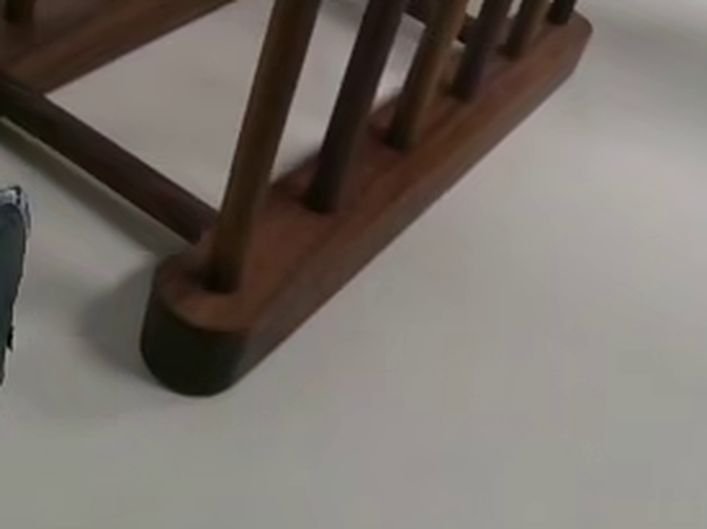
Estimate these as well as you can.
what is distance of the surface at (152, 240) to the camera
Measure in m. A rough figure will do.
0.23

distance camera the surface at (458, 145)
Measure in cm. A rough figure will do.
27

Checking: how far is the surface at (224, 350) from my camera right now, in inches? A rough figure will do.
8

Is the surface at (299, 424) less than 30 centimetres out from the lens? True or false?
true

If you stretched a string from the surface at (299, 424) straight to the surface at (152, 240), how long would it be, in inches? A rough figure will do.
2

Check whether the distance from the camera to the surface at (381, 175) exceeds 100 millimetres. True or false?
true

